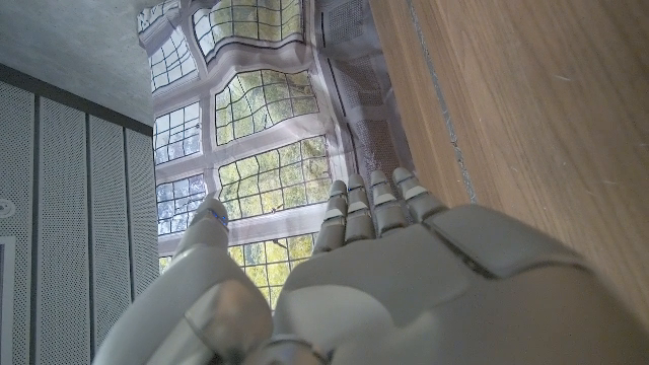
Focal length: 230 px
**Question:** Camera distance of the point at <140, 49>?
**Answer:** 1065 mm

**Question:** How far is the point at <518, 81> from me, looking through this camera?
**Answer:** 193 mm

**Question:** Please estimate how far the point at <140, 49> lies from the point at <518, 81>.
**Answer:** 1437 mm

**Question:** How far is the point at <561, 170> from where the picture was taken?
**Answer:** 173 mm

